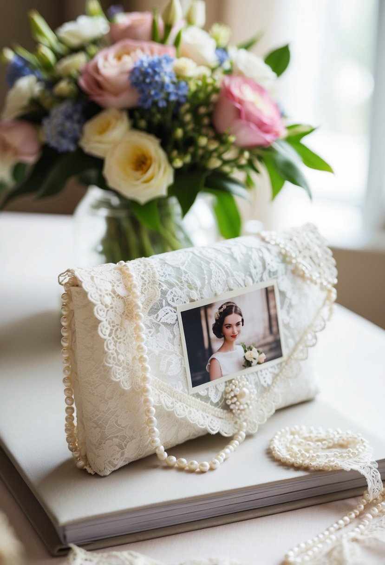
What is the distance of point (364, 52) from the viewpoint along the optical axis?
191 cm

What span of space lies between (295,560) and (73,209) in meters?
2.10

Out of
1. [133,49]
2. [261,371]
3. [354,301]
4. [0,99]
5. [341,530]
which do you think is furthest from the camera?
[0,99]

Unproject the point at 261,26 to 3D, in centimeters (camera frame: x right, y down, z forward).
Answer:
(21, -76, 174)

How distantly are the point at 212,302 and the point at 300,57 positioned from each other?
1.35 m

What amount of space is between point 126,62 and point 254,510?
2.10 feet

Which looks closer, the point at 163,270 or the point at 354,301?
the point at 163,270

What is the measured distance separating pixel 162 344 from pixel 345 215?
1.53 meters

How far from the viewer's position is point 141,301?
63cm

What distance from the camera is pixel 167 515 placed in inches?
23.4

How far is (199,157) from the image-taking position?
3.03 feet

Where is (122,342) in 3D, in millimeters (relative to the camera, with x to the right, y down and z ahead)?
(-74, 63, 619)

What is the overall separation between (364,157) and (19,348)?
4.80ft

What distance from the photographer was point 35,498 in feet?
2.10

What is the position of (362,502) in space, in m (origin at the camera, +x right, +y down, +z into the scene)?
(0.18, 0.24, 0.63)

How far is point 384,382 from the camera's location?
0.93 metres

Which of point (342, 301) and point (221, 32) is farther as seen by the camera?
point (342, 301)

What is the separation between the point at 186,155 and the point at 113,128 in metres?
0.12

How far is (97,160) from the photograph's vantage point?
96 cm

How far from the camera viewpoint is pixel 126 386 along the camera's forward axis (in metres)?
0.62

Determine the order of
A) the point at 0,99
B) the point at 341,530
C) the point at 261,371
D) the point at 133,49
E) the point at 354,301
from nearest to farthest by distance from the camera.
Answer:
the point at 341,530 < the point at 261,371 < the point at 133,49 < the point at 354,301 < the point at 0,99

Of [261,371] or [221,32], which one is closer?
[261,371]

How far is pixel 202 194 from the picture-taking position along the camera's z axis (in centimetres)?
102
